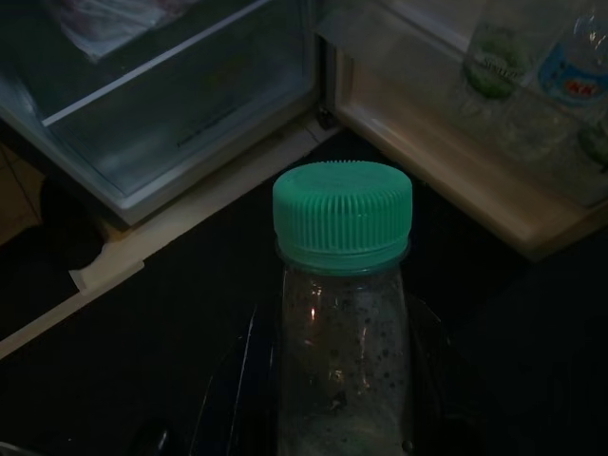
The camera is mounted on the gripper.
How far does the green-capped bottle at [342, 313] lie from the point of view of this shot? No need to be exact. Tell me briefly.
The green-capped bottle at [342, 313] sits 8 cm from the camera.

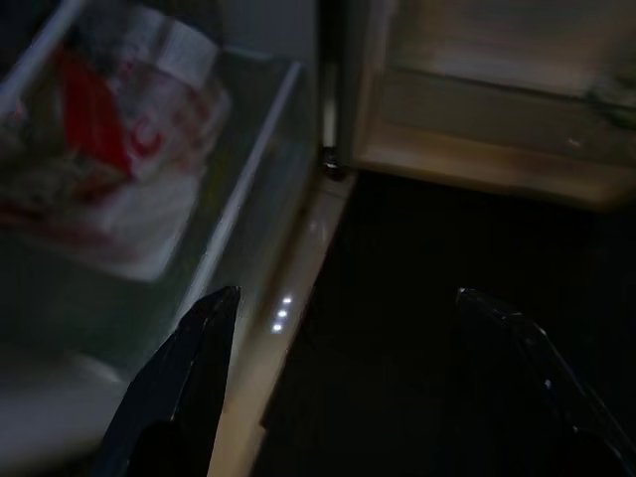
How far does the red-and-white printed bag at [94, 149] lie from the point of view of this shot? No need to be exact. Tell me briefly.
The red-and-white printed bag at [94, 149] sits 37 cm from the camera.

